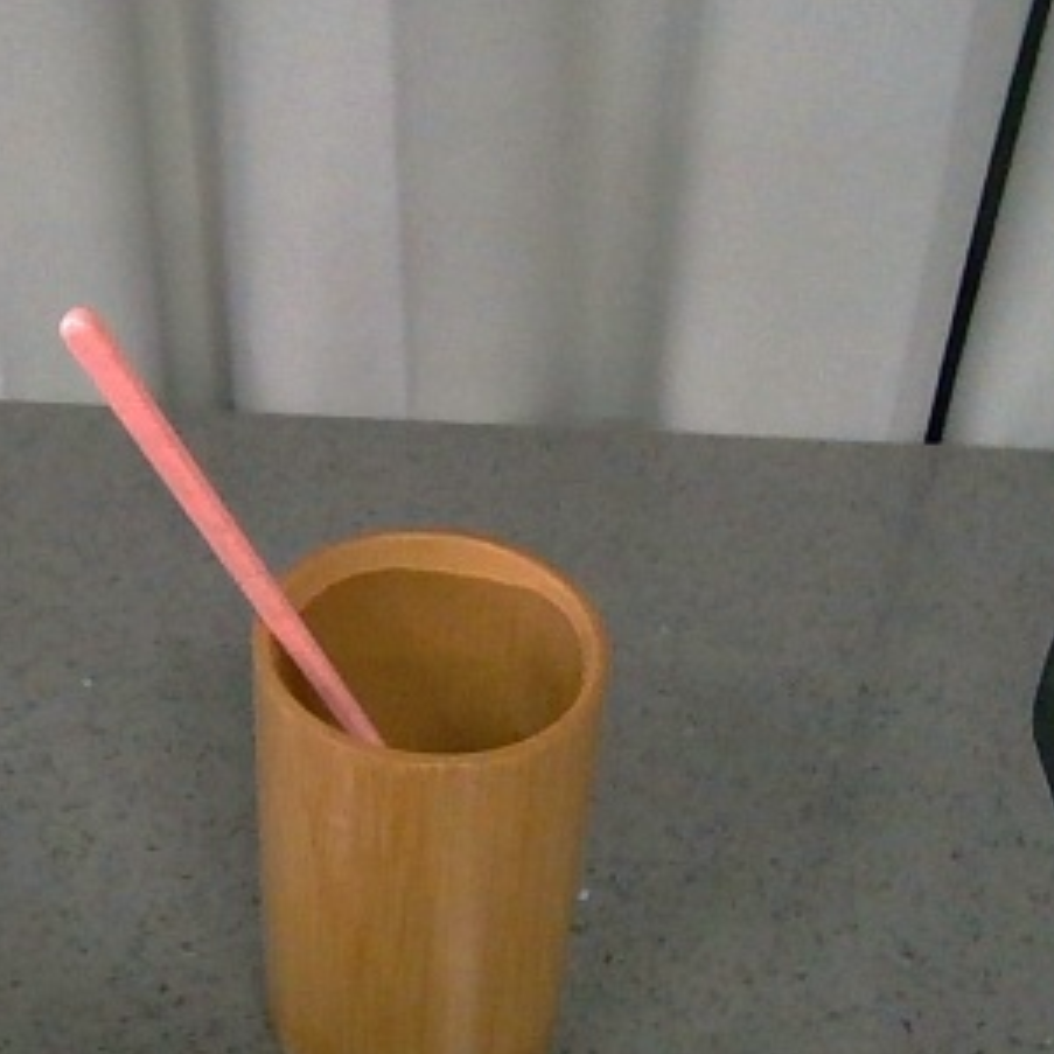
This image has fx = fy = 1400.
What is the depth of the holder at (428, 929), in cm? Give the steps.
Physical size ~ 7.6 cm
Edge pixels: (260, 831), (586, 831)
Size in the image = 586 - 260 = 326 px
Depth = focal length * physical size / size in the image = 1400 * 7.6 / 326 = 32.6 cm
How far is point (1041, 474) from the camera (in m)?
0.602
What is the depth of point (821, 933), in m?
0.402
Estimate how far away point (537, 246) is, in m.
0.617
